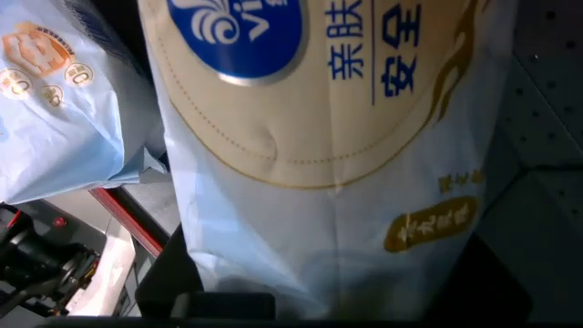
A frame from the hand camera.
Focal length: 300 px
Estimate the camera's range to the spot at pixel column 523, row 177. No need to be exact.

30cm

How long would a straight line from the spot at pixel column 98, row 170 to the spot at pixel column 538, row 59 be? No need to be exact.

31cm

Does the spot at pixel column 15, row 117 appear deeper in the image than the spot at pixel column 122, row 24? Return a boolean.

false

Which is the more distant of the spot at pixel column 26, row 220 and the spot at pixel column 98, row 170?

the spot at pixel column 26, row 220

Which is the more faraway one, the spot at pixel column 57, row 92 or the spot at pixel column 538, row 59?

the spot at pixel column 538, row 59

